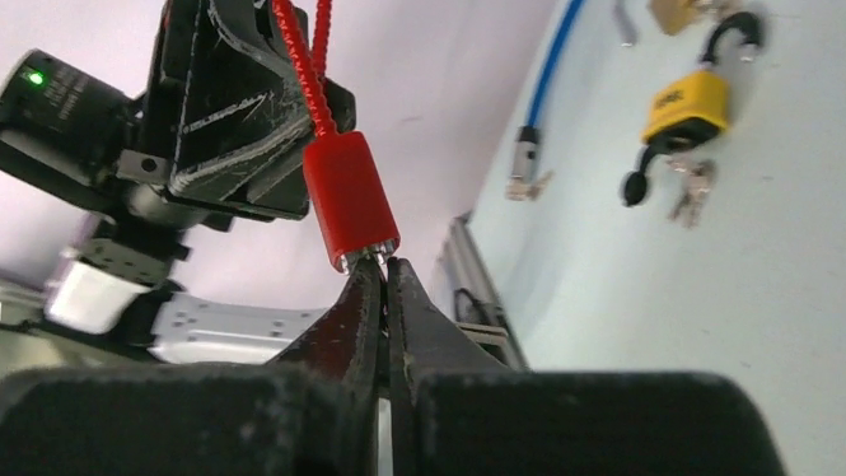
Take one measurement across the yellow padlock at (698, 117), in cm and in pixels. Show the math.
True span: about 4.4 cm
Edge pixels: (665, 88), (718, 134)
Apparent span = sqrt((718 - 665)^2 + (134 - 88)^2) = 70 px
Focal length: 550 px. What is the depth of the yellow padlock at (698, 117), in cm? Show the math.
Distance from the camera = focal length * true span / apparent span = 550 * 4.4 / 70 = 34.6 cm
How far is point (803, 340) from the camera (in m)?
0.238
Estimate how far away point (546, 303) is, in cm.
47.9
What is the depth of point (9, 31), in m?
0.689
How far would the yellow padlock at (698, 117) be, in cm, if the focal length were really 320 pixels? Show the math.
Distance from the camera = focal length * true span / apparent span = 320 * 4.4 / 70 = 20.1 cm
